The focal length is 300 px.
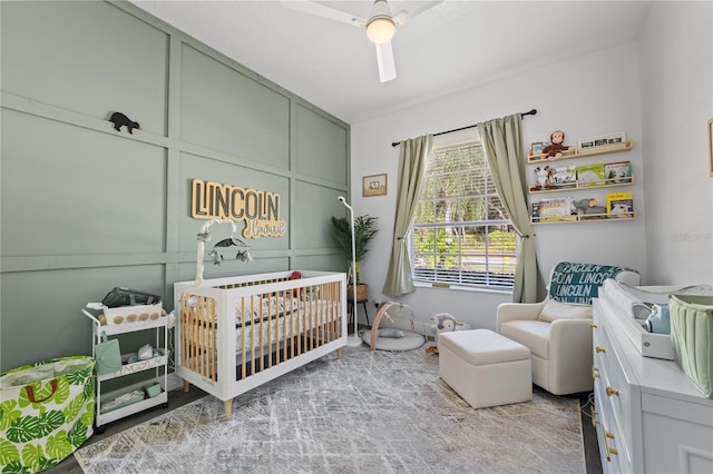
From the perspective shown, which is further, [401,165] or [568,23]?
[401,165]

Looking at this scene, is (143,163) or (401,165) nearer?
(143,163)

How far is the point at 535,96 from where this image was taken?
2965 mm

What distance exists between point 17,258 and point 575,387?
11.6 ft

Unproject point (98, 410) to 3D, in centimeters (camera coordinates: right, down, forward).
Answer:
(-149, 100, 172)

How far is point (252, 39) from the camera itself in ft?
8.21

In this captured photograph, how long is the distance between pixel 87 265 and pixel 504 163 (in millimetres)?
3566

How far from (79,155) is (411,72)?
281 centimetres

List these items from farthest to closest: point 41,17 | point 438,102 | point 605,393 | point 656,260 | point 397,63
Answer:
point 438,102 > point 397,63 > point 656,260 > point 41,17 > point 605,393

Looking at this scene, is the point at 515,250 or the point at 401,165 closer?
the point at 515,250

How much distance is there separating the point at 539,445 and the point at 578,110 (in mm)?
2799

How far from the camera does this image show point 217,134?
2668 millimetres

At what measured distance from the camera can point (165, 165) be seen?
2297 millimetres

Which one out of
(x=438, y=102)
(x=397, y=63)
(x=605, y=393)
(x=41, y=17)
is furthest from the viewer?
(x=438, y=102)

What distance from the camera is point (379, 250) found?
4.00 metres

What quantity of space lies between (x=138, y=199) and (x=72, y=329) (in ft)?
3.03

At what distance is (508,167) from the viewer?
304 centimetres

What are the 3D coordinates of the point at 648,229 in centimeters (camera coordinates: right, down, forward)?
(237, -6, 241)

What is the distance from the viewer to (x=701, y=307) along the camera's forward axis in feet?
2.31

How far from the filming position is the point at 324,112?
12.7ft

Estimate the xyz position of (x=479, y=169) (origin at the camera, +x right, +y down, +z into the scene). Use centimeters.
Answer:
(140, -77, 338)

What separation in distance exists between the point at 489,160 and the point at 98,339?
11.7ft

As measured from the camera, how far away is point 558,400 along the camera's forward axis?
6.77ft
